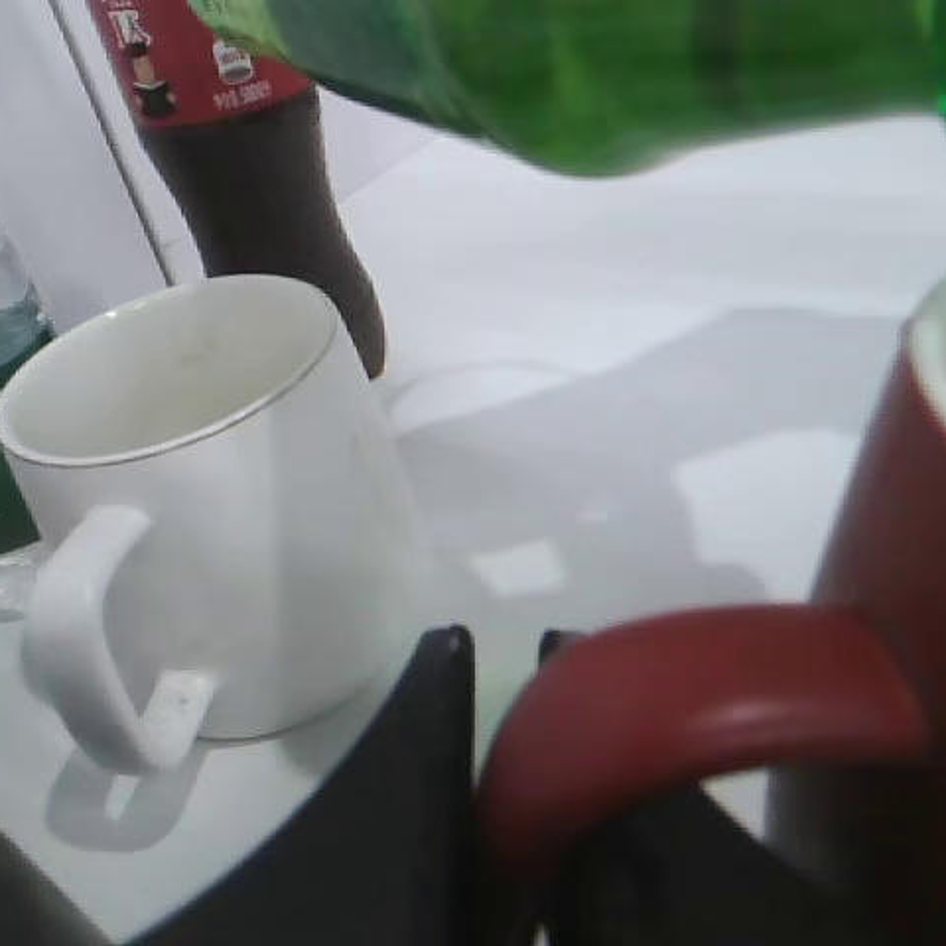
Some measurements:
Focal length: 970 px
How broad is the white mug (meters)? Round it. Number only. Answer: 0.08
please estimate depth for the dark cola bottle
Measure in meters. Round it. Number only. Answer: 0.29
